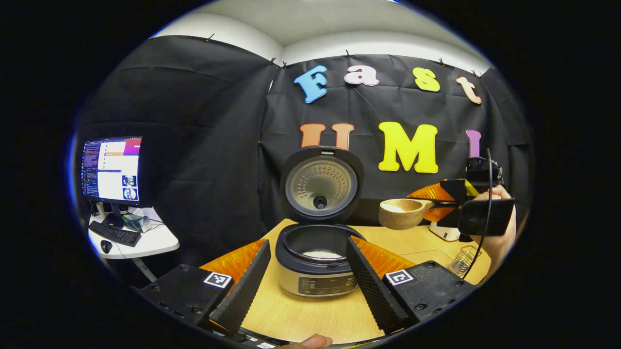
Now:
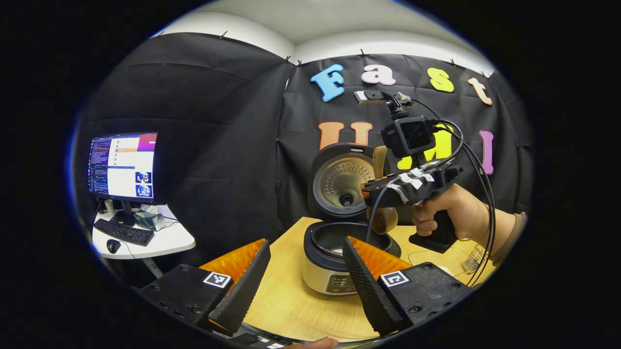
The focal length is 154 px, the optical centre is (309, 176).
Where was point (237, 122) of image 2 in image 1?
[220, 125]
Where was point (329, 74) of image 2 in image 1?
[312, 76]
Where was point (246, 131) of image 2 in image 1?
[229, 133]
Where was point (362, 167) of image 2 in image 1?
[334, 170]
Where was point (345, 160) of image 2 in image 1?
[316, 163]
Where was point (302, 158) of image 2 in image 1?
[283, 160]
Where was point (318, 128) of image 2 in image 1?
[299, 130]
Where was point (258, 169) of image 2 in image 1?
[240, 171]
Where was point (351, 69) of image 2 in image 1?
[334, 70]
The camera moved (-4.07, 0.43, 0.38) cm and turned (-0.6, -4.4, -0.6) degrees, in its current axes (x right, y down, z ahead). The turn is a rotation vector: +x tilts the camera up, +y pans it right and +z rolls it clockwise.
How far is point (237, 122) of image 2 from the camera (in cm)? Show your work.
Match in image 1: (220, 125)
Lens distortion: too large to triangulate
Estimated depth ≈ 76.0 cm
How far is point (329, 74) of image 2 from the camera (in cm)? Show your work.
Match in image 1: (312, 76)
Lens distortion: too large to triangulate
Estimated depth ≈ 86.8 cm
